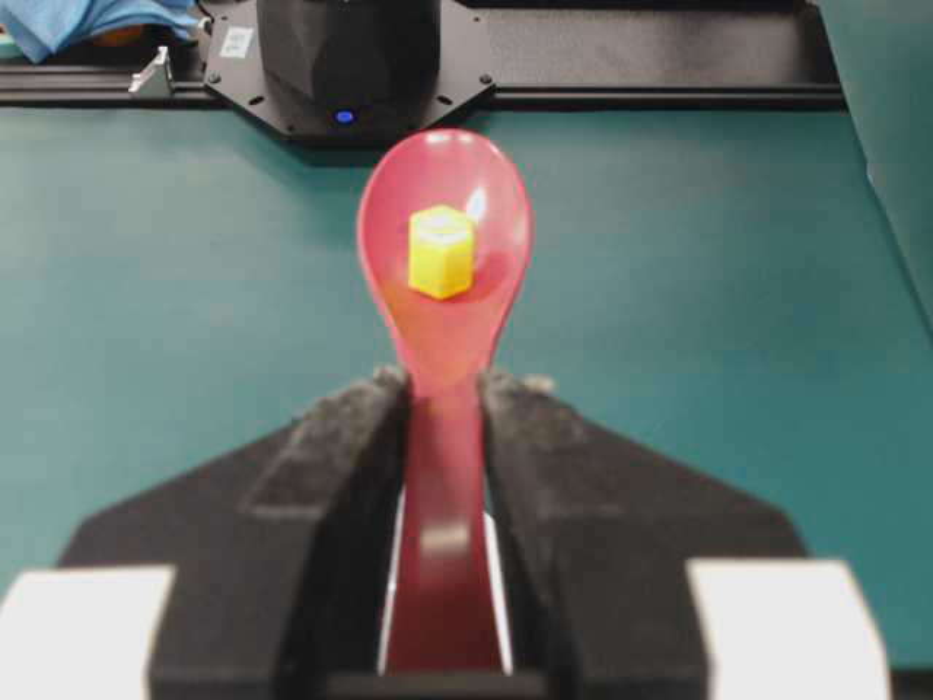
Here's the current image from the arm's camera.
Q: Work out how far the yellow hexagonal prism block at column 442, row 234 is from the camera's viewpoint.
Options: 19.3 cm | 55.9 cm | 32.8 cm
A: 19.3 cm
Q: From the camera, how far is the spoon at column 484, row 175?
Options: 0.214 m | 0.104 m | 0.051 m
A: 0.214 m
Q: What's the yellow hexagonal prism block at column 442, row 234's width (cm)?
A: 1.4 cm.
